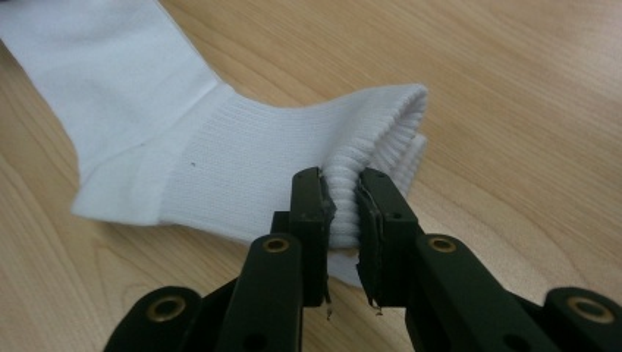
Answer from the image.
<question>Out of the spot at x=364, y=307 and the cuff seen at x=367, y=157, which one is the farther away?</question>
<answer>spot at x=364, y=307</answer>
<question>Which one is closer up, the spot at x=517, y=60 or the spot at x=373, y=292?</question>
<answer>spot at x=373, y=292</answer>
<question>What is the depth value of the spot at x=15, y=167, in centimetres? Digits only.</question>
<answer>18.1</answer>
<question>Of the spot at x=198, y=255 and the spot at x=367, y=160, which sits deeper in the scene?</question>
<answer>spot at x=198, y=255</answer>
